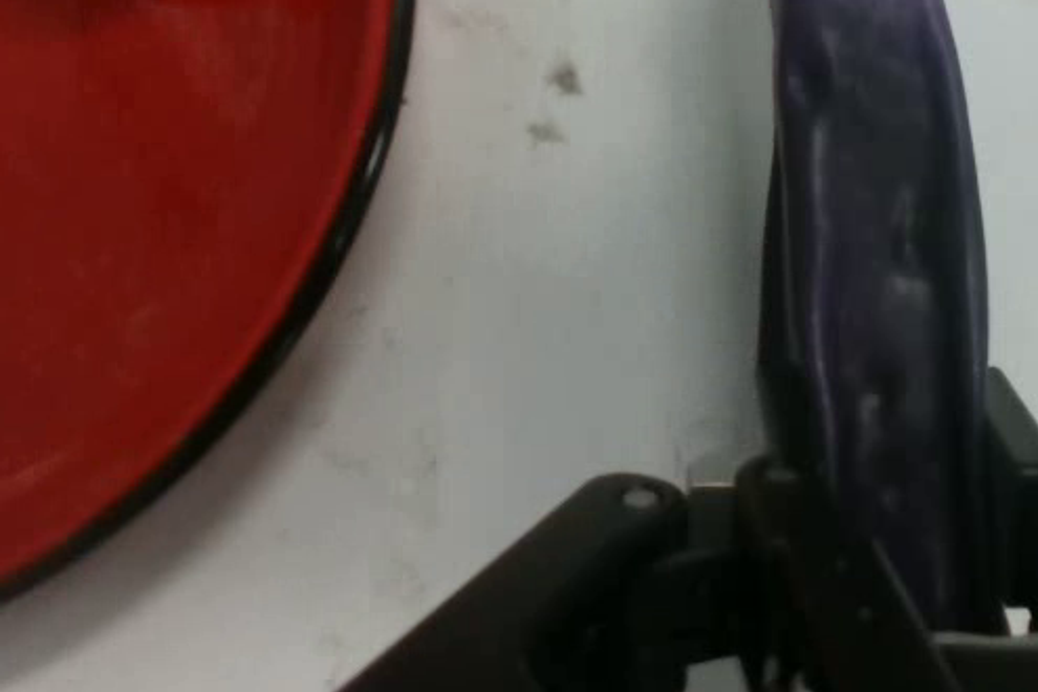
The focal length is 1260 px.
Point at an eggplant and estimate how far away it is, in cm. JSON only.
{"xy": [873, 407], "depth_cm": 15.7}
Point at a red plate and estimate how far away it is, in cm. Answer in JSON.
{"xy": [206, 42], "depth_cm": 26.4}
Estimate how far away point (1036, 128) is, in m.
0.25
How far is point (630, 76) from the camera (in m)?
0.26
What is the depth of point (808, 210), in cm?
16.6
